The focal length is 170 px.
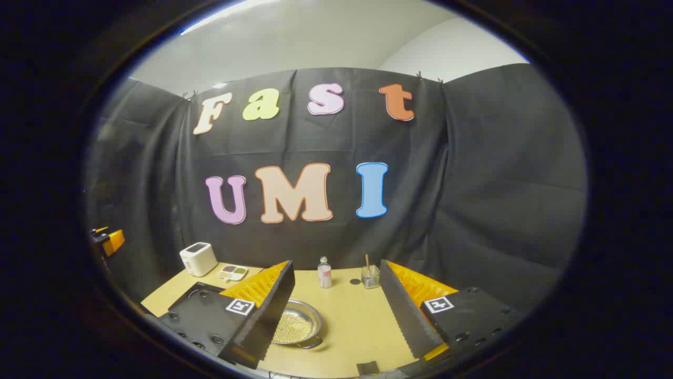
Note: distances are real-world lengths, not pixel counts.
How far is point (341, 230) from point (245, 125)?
840mm

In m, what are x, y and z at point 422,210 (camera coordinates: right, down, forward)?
(0.447, 0.098, 0.803)

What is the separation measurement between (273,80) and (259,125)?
1.207ft

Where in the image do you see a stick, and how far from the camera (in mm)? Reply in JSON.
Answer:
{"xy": [367, 262], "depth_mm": 736}

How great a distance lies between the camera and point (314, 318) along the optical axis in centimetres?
45.8

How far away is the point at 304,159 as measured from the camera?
0.802m

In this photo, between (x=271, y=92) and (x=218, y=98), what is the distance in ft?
1.341

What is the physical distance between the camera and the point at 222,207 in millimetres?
787

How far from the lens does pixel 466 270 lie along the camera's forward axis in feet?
1.730

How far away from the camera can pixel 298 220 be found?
82.5 cm

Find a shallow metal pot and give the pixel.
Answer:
(297, 325)

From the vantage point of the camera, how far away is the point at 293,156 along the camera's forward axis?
0.798 metres

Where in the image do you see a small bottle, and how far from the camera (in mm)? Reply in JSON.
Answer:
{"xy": [325, 271], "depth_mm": 660}

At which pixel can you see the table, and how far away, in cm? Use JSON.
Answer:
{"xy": [357, 321], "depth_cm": 43.8}

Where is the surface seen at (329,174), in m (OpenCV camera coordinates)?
(-0.039, -0.109, 0.812)

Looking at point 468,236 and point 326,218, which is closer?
point 468,236

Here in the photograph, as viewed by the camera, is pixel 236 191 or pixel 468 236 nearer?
pixel 468 236

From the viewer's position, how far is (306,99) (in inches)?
30.48

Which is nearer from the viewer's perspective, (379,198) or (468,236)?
(468,236)

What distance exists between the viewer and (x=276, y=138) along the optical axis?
0.785 m

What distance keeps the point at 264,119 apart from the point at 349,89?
0.505 metres
